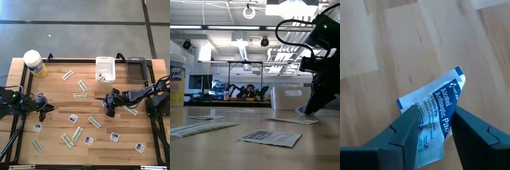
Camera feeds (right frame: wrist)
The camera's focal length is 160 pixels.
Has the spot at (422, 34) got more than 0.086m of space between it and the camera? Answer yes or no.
yes
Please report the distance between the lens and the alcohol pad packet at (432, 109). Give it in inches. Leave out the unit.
4
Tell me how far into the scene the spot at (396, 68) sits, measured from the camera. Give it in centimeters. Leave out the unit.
11
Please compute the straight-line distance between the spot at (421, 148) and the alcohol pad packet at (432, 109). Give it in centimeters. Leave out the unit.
2
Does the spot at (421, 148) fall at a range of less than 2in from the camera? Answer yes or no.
no
